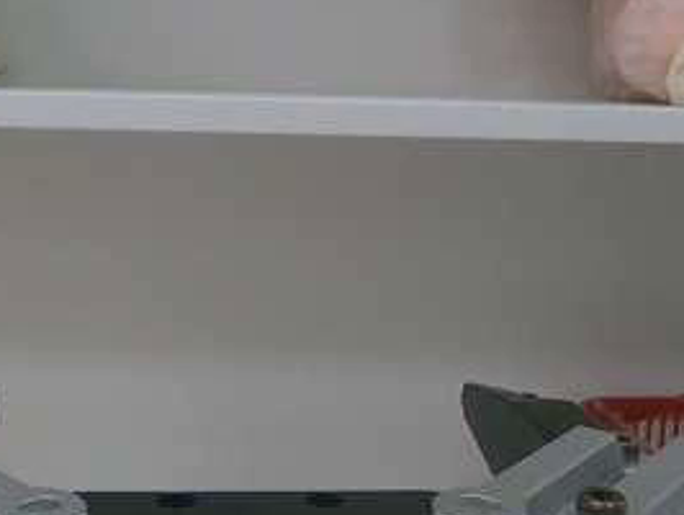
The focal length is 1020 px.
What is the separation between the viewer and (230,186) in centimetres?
75.7

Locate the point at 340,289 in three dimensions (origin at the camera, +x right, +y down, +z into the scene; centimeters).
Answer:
(-0.3, 2.4, 78.7)

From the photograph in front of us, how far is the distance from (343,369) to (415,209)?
13.4 cm

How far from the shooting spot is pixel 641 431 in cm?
83.7

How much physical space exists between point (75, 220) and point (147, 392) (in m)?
0.144

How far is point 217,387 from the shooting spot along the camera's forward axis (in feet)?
2.570

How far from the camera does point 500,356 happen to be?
821 mm

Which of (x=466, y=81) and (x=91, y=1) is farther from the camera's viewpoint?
(x=466, y=81)

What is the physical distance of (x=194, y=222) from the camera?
0.757 metres

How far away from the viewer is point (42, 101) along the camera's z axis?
1.604ft

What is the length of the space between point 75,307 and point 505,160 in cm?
34.3

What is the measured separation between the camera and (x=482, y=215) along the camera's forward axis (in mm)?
798

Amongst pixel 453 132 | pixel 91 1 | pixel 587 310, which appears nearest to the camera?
pixel 453 132

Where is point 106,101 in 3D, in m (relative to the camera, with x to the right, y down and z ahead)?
(-0.118, -0.078, 0.497)

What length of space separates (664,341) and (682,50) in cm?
31.4

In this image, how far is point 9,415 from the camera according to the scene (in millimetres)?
756

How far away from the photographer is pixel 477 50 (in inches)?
30.49

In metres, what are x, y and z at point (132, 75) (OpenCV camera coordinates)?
(-0.154, -0.134, 0.728)

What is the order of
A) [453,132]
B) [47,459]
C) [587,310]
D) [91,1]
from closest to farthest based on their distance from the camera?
[453,132]
[91,1]
[47,459]
[587,310]

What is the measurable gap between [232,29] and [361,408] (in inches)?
12.05

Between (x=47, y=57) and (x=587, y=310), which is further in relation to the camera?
(x=587, y=310)

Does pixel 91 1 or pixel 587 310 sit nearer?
pixel 91 1

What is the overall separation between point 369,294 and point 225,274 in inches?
4.38
